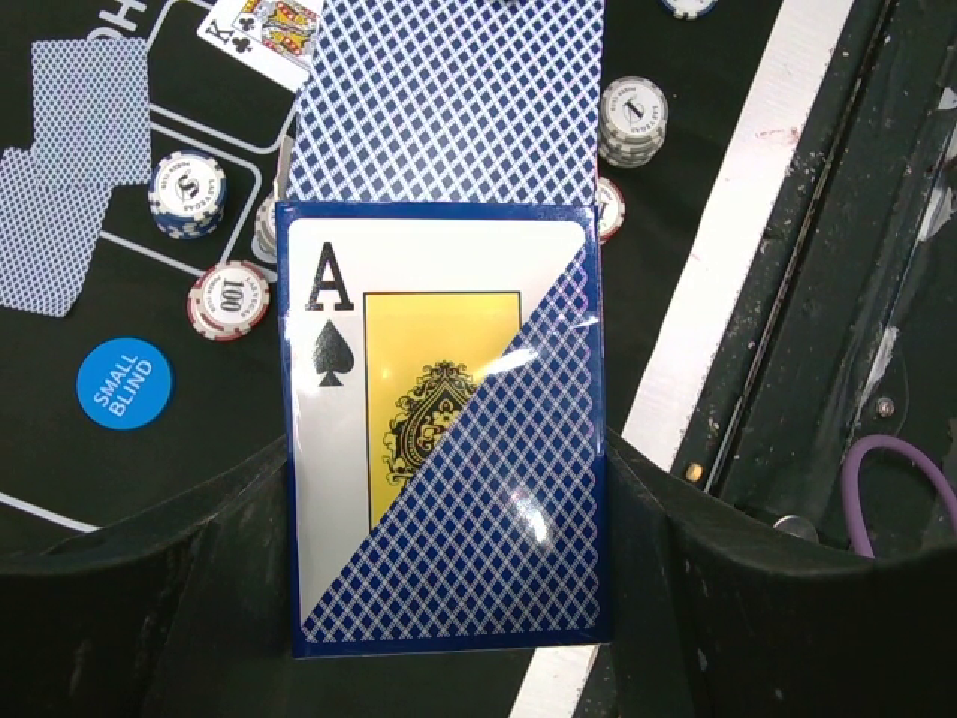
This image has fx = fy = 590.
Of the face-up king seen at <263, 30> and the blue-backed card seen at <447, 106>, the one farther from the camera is the face-up king.
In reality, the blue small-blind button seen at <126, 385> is 5.2 cm wide.
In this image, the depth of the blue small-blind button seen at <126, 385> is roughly 31.8 cm.
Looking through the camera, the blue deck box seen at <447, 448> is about 11.4 cm away.
